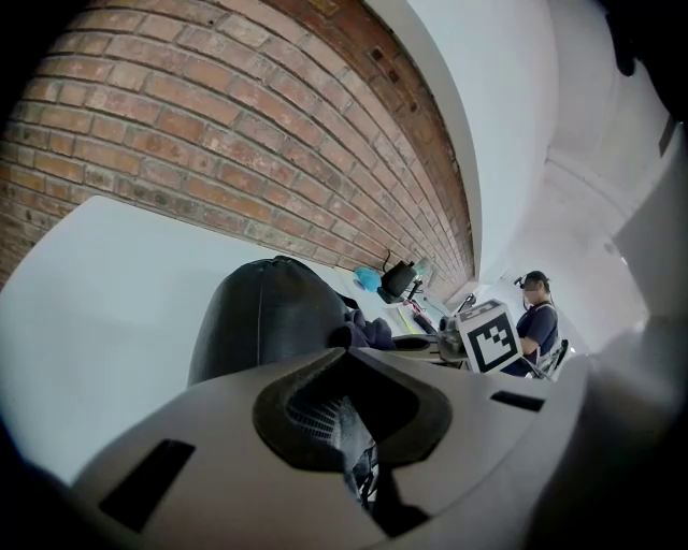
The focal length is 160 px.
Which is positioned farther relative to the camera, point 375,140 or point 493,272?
point 493,272

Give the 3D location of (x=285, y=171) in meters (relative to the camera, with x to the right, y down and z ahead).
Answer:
(-0.145, -0.253, 0.359)

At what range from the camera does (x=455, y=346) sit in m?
0.16

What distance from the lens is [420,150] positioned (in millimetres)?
474

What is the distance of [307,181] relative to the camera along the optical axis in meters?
0.40

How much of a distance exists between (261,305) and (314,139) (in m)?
0.41

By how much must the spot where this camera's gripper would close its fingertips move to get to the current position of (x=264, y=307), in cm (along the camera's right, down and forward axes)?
(-8.8, -1.6, 4.6)

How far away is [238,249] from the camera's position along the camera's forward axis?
0.39 m

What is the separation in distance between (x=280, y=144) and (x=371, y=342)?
449mm

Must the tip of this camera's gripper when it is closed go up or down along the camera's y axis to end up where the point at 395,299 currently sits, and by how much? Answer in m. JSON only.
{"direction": "down", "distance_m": 0.080}

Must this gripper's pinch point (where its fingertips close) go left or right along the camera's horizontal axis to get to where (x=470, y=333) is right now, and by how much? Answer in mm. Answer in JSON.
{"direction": "right", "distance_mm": 125}

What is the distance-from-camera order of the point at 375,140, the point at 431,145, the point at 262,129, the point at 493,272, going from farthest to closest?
the point at 493,272, the point at 431,145, the point at 375,140, the point at 262,129

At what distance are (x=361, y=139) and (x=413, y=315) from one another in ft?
2.50

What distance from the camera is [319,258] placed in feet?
2.01

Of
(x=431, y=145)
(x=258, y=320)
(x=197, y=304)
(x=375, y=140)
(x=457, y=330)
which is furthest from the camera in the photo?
(x=431, y=145)

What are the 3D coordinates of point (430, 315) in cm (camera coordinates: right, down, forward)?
(59.6, 30.1, 100.8)

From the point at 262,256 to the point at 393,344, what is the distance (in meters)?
0.41

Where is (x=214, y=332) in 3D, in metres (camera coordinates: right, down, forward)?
(-0.127, 0.061, 0.130)

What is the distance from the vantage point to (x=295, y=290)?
0.647 ft

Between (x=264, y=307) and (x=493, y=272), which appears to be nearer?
(x=264, y=307)

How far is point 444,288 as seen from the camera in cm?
183.0

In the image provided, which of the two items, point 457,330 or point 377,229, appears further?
point 377,229

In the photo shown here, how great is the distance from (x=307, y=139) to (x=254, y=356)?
0.45 metres

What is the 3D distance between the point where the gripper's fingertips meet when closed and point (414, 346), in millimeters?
161

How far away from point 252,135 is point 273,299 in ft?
1.21

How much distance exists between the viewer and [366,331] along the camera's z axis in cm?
22.4

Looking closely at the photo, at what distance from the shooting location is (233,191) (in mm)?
332
